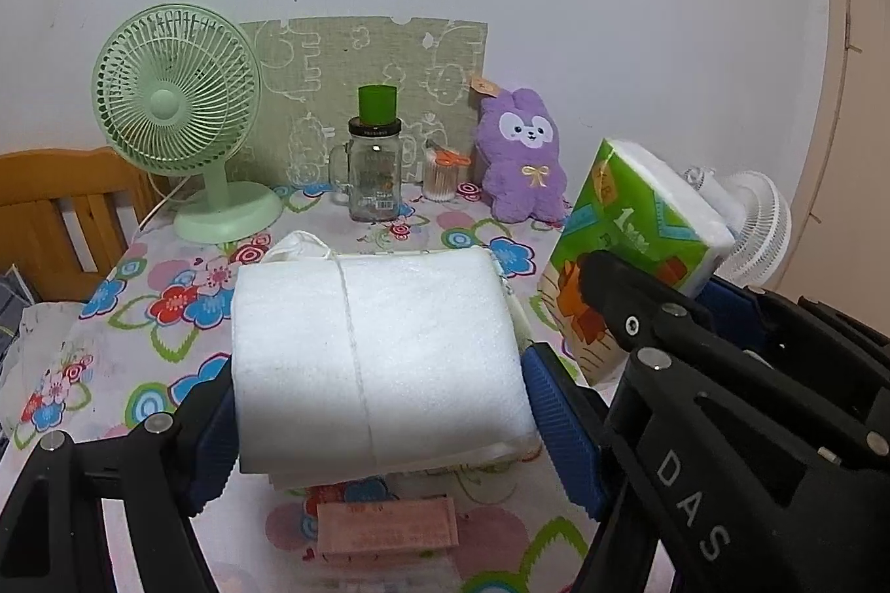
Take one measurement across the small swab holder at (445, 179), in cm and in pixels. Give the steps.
Actual span ~ 8.9 cm
Opposite edges: (429, 200), (450, 149)
Span in the image = sqrt((450 - 429)**2 + (200 - 149)**2) = 55 px
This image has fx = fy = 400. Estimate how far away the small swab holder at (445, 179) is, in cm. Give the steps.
Depth = focal length * actual span / span in the image = 400 * 8.9 / 55 = 64.7 cm
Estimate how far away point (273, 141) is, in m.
0.652
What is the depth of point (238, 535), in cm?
20.8
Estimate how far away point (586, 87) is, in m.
0.637
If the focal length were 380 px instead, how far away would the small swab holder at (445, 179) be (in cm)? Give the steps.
Depth = focal length * actual span / span in the image = 380 * 8.9 / 55 = 61.5 cm
